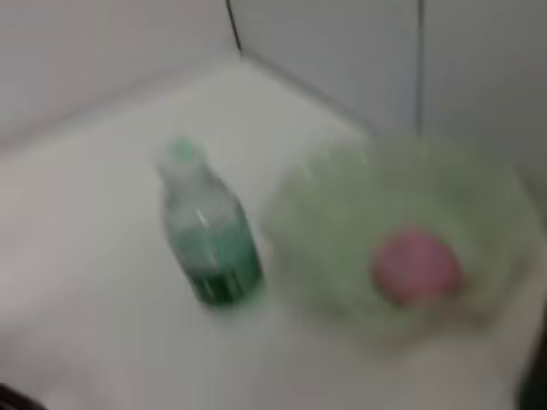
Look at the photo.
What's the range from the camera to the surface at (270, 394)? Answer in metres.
approx. 0.389 metres
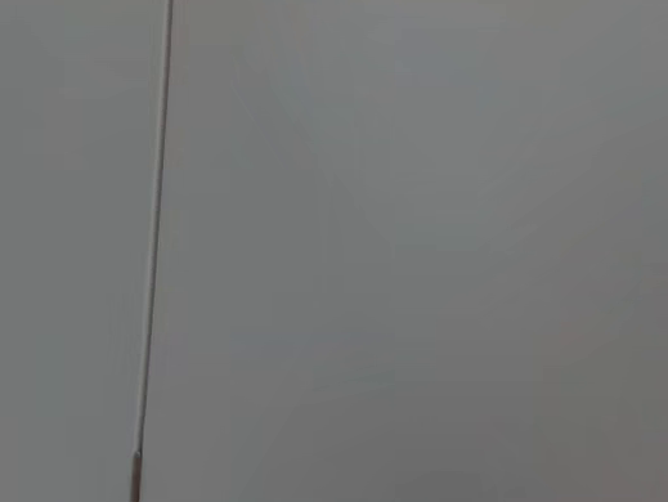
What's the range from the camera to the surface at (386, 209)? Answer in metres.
approx. 0.322 metres
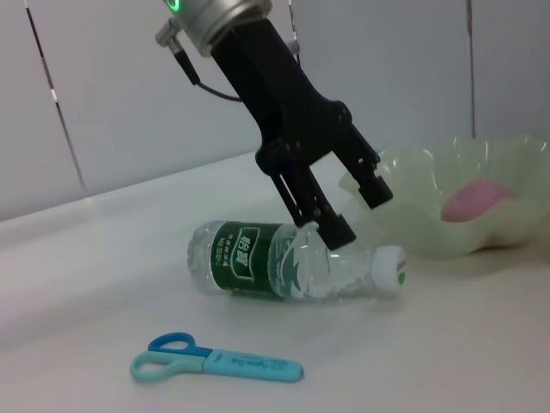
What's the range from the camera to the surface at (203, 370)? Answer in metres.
approx. 0.353 metres
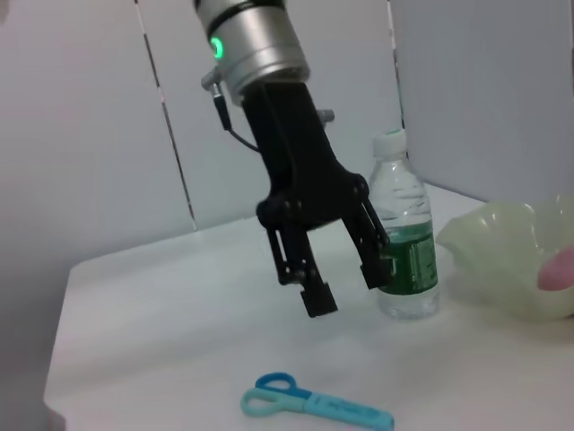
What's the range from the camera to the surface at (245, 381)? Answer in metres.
approx. 0.471 metres
